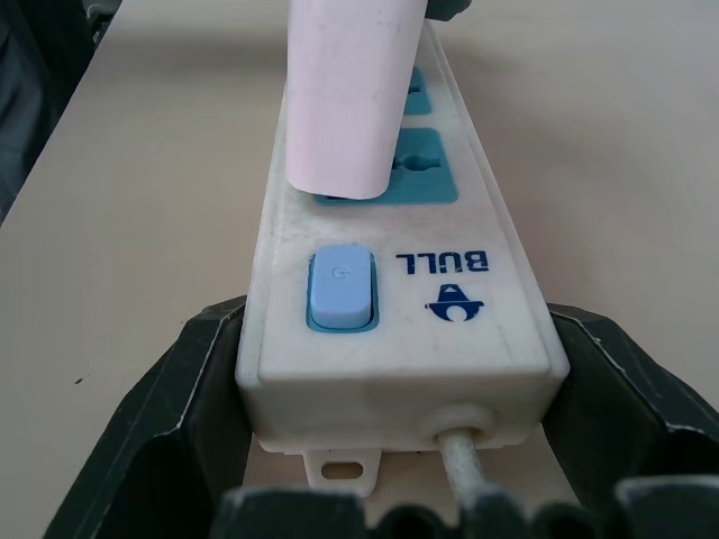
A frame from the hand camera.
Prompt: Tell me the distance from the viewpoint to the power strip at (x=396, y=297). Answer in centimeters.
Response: The power strip at (x=396, y=297) sits about 7.9 centimeters away.

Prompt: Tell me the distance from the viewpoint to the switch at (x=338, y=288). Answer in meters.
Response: It's about 0.076 meters away.

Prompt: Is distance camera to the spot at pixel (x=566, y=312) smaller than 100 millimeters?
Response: Yep.

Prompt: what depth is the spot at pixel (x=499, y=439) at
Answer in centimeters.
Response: Maybe 8.2 centimeters.

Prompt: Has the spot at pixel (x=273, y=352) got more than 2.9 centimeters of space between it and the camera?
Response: Yep.

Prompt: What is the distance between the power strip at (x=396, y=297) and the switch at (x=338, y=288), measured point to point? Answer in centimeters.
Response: About 1.1 centimeters.

